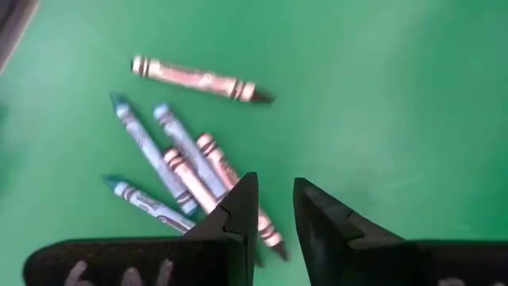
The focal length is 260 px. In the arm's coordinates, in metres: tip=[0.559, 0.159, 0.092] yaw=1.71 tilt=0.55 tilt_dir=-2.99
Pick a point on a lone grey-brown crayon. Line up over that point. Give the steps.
Lone grey-brown crayon: at (201, 78)
Spot straight below the gripper: (274, 190)
Gap right in the picture: about -0.044 m
Gap up in the picture: about 0.068 m
Picture right, in the arm's axes = (cos(yaw), sin(yaw)) = (cos(1.71), sin(1.71)) = (-0.139, 0.990)
Picture up, in the arm's axes = (-sin(yaw), cos(yaw)) = (-0.990, -0.139)
Move = gap right * picture right + gap up * picture up = -0.044 * (-0.139, 0.990) + 0.068 * (-0.990, -0.139) = (-0.061, -0.053) m
Target = tip + move = (0.559, 0.159) + (-0.061, -0.053) = (0.498, 0.106) m
Length of the move = sqrt((-0.061)^2 + (-0.053)^2) = 0.081 m
Lined up to begin with (within 0.02 m)? 0.081 >= 0.02, so no
